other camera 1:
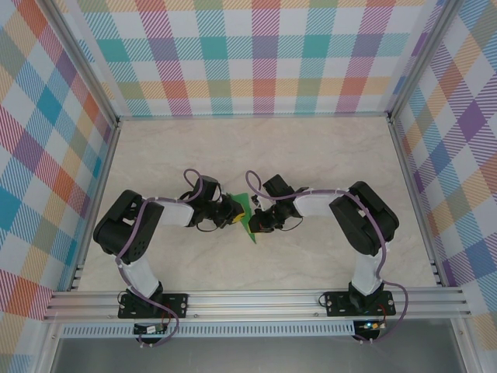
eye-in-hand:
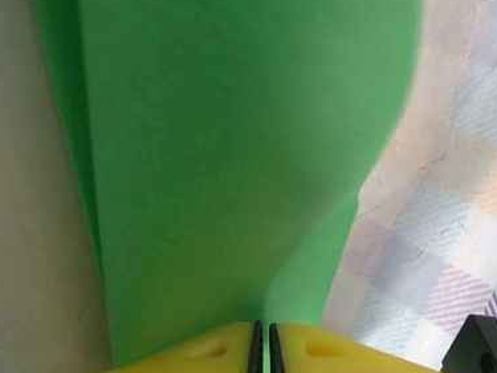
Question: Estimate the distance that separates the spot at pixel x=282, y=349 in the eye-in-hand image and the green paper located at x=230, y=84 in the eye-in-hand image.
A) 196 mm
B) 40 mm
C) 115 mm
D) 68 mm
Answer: B

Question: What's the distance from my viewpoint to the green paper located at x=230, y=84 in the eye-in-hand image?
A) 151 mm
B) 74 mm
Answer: B

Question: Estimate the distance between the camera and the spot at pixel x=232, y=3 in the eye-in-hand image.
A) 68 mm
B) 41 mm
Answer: A

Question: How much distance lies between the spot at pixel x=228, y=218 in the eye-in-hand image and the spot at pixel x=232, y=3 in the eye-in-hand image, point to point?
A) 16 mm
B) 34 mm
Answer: B

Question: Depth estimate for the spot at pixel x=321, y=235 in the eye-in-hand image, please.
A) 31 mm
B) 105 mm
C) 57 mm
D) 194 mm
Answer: B

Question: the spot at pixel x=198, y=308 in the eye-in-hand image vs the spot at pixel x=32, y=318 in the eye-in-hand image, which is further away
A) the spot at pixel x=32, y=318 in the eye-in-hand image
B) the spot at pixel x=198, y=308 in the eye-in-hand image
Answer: B

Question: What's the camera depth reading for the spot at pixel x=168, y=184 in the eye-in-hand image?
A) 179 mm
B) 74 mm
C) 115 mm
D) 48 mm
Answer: B

